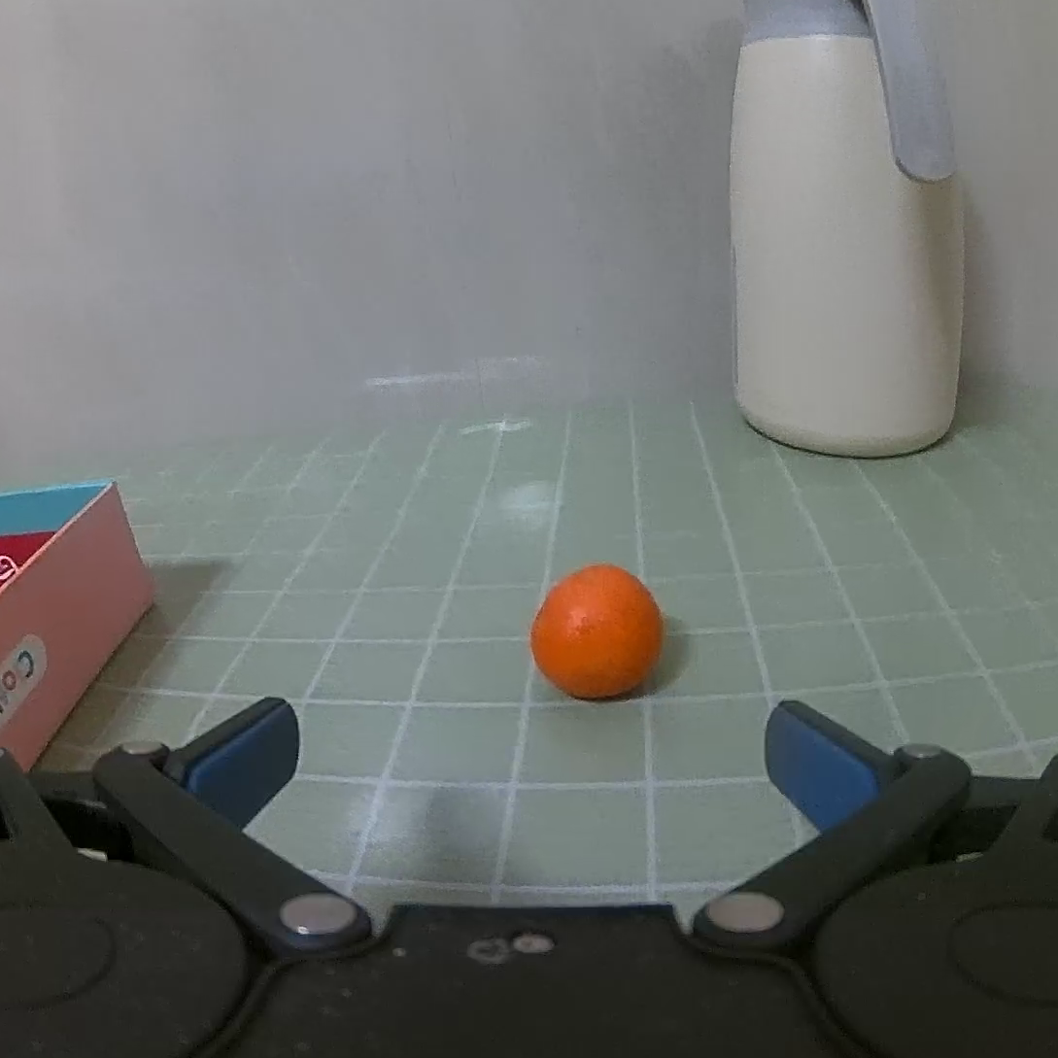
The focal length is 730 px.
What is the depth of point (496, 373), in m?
0.472
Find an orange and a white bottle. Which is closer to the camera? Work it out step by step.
Orange: pixel (597, 631), depth ≈ 19.6 cm
White bottle: pixel (845, 211), depth ≈ 27.6 cm
Compare the depths: 19.6 < 27.6
Closer to the camera: orange
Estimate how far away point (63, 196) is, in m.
0.442
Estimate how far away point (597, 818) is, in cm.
17.1
